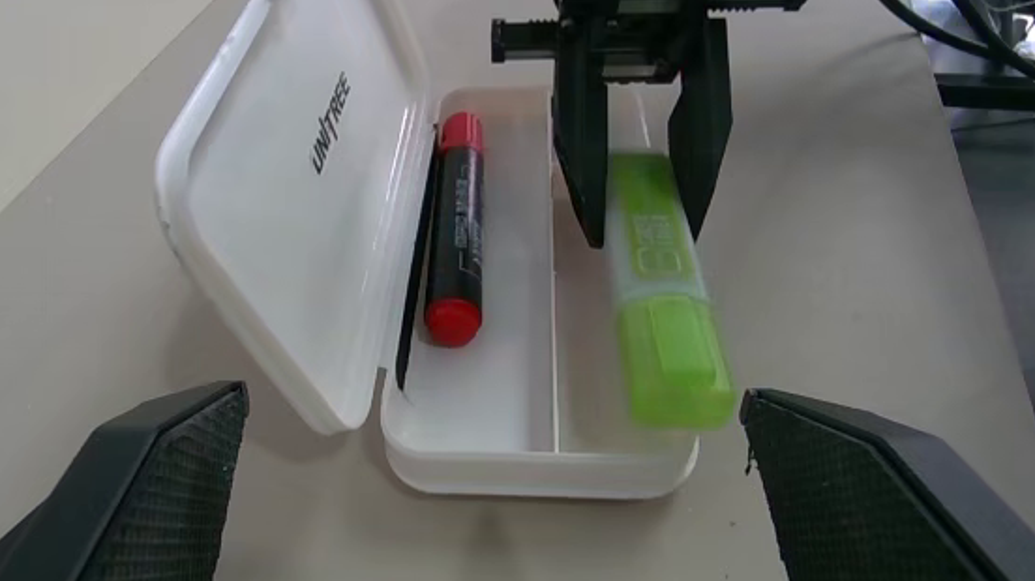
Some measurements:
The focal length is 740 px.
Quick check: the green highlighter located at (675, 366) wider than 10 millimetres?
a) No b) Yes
b
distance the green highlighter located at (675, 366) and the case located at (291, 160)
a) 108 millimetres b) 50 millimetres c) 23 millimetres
a
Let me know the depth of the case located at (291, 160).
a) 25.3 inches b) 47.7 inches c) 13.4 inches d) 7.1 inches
d
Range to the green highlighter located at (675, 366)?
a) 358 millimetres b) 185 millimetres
b
